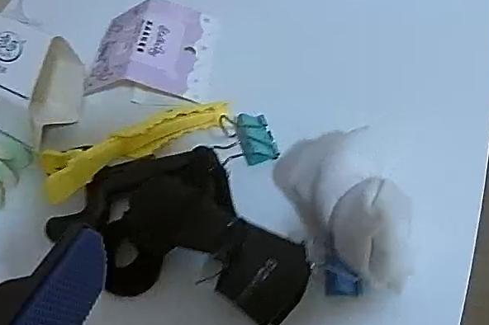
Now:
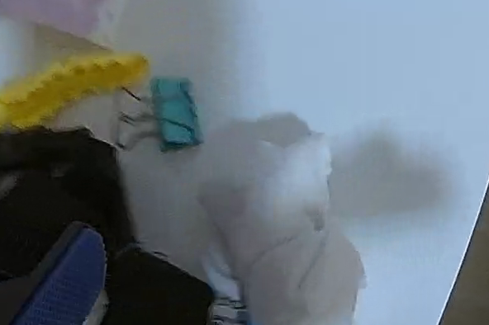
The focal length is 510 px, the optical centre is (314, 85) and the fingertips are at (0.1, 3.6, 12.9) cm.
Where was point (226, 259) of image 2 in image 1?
[310, 222]
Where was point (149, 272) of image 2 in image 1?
[251, 237]
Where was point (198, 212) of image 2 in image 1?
[284, 196]
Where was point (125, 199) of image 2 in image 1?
[229, 193]
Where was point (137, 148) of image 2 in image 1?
[230, 164]
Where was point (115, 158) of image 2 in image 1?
[220, 164]
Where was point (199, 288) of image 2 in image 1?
[291, 246]
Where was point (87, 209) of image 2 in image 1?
[206, 191]
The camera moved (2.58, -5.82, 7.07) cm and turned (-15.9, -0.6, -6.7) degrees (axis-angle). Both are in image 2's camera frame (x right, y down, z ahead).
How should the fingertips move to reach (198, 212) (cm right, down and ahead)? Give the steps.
In image 1: (284, 196)
Lens distortion: small
Corrected for the turn = (284, 196) rotated by (15.9, 0.6, 6.7) degrees = (286, 49)
Parallax in y = 49 - 212 = -163 px
Pixels from centre = 49 - 85 = -36 px
Depth = (focal length · move down - pixels from centre · move ahead) / parallax = (510 · (-5.82) - (-36) · 7.07) / (-163) = (-2968.2 - (-254.52)) / (-163) = -2713.68 / (-163) = 16.6 cm
Right of the camera ≈ -3.9 cm
Down from the camera ≈ 4.3 cm
Offset = (right, down, depth) - fingertips = (-3.9, 4.3, 16.6) - (0.1, 3.6, 12.9) = (-4.0, 0.7, 3.7) cm
If I closed now, would that point be between the fingertips? no
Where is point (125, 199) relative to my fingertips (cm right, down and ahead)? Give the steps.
In image 1: (229, 193)
Lens distortion: large, but it has little effect on this depth
Corrected for the turn = (229, 193) rotated by (15.9, 0.6, 6.7) degrees = (232, 40)
Parallax in y = 40 - 199 = -159 px
Pixels from centre = 40 - 85 = -45 px
Depth = (focal length · move down - pixels from centre · move ahead) / parallax = (510 · (-5.82) - (-45) · 7.07) / (-159) = (-2968.2 - (-318.15)) / (-159) = -2650.05 / (-159) = 16.7 cm
Right of the camera ≈ -6.6 cm
Down from the camera ≈ 4.0 cm
Offset = (right, down, depth) - fingertips = (-6.6, 4.0, 16.7) - (0.1, 3.6, 12.9) = (-6.7, 0.4, 3.8) cm
If I closed now, would that point be between the fingertips? no
